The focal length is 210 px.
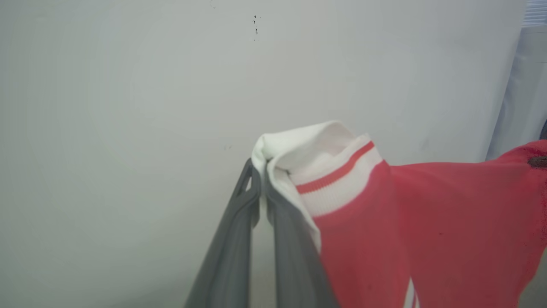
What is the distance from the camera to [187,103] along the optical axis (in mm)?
363

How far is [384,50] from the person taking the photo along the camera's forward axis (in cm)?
46.8
